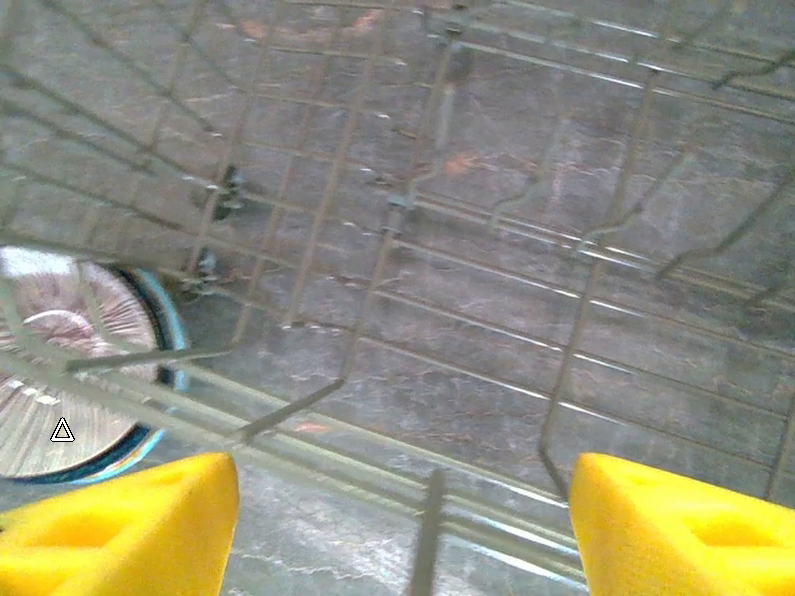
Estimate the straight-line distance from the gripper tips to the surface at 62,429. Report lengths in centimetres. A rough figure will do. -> Approx. 23cm
